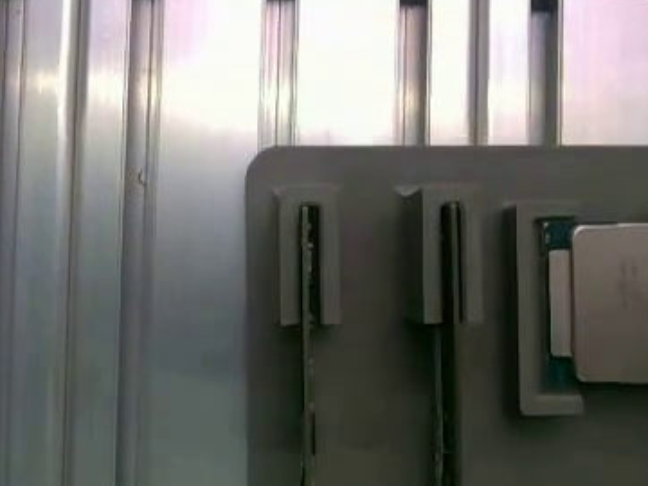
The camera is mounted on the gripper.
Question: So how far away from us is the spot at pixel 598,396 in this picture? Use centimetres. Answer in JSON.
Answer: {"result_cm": 20.5}

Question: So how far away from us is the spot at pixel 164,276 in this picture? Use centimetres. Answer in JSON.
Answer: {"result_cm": 20.3}

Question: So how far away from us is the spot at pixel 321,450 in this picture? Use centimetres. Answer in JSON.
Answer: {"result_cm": 19.7}

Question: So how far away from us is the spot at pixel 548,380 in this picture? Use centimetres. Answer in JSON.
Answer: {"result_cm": 19.4}

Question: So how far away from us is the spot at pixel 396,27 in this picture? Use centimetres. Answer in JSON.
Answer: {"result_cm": 21.5}

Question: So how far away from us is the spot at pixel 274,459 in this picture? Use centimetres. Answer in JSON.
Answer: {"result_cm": 19.8}

